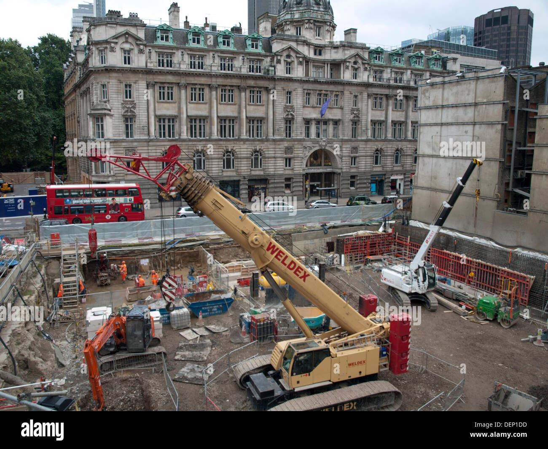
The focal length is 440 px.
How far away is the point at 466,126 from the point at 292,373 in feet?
83.2

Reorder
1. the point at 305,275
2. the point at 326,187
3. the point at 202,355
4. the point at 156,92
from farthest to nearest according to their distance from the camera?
the point at 326,187 > the point at 156,92 > the point at 202,355 > the point at 305,275

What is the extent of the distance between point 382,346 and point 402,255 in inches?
711

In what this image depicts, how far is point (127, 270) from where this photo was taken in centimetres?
2969

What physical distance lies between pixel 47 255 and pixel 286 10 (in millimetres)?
42059

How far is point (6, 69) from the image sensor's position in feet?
203

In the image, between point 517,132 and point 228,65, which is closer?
point 517,132

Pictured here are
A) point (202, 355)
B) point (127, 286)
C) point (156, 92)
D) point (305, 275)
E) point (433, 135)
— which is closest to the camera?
point (305, 275)

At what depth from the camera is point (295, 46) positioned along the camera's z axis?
167 feet

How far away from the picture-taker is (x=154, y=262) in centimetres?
3038

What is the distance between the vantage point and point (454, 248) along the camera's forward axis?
29953 mm

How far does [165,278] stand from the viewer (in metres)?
22.6

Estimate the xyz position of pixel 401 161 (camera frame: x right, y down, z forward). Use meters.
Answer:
(17.43, -8.67, 60.09)

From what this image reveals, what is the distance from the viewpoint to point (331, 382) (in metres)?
13.7

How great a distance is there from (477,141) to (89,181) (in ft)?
127

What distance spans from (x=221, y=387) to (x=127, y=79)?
37543 mm

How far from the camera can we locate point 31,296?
2078 centimetres

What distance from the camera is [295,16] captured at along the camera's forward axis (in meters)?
52.1

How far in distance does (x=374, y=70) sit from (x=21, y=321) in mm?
50797

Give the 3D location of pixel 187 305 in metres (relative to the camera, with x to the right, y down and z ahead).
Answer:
(-4.38, 4.09, 22.16)

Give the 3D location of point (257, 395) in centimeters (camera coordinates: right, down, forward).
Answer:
(-48, 508, 1305)

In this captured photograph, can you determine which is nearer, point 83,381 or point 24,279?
point 83,381

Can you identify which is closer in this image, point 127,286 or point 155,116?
point 127,286
